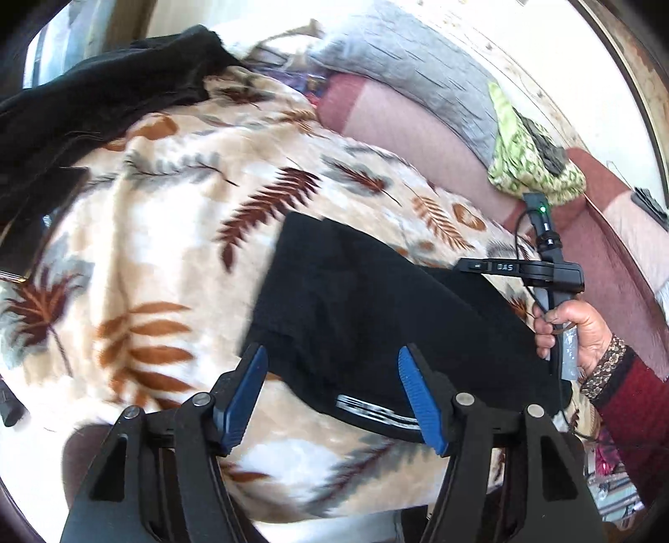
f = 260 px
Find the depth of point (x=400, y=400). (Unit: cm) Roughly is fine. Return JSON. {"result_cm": 18}
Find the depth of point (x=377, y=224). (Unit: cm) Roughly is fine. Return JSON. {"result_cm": 35}
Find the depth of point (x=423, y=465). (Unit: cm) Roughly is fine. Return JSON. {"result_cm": 17}
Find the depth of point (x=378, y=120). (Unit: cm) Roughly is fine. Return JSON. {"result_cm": 58}
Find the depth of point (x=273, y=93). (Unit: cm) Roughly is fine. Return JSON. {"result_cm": 49}
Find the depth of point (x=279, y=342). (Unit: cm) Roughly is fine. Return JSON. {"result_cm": 17}
